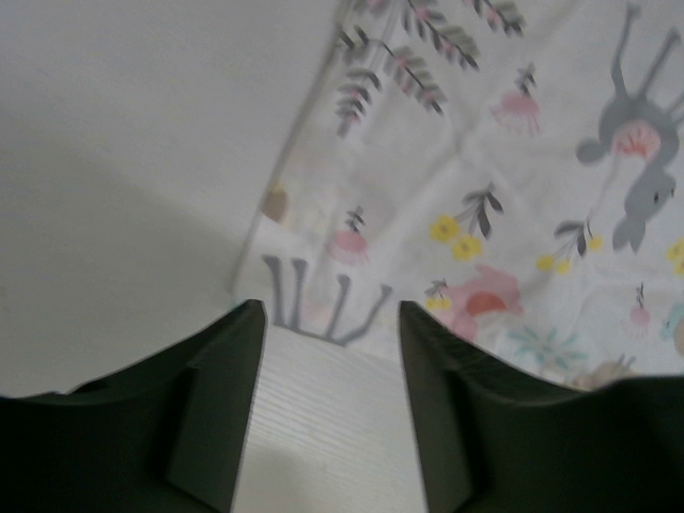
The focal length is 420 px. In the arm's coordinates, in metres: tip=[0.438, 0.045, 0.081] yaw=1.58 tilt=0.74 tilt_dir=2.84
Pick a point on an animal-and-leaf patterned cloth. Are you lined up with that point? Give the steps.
Animal-and-leaf patterned cloth: pixel (483, 168)
Spot straight below the gripper: (299, 272)
Offset right in the image ≈ 0.098 m
Offset up in the image ≈ 0.051 m
Image right, in the arm's axes = (cos(yaw), sin(yaw)) = (cos(1.58), sin(1.58)) = (-0.009, 1.000)
Image up, in the arm's axes = (-sin(yaw), cos(yaw)) = (-1.000, -0.009)
Move = offset right · image right + offset up · image up = 0.098 · (-0.009, 1.000) + 0.051 · (-1.000, -0.009) = (-0.052, 0.098) m
New position = tip + move = (0.438, 0.045) + (-0.052, 0.098) = (0.386, 0.143) m
Length of the move = √((-0.052)² + 0.098²) = 0.111 m
Lined up (within 0.02 m)? 0.111 ≥ 0.02, so no
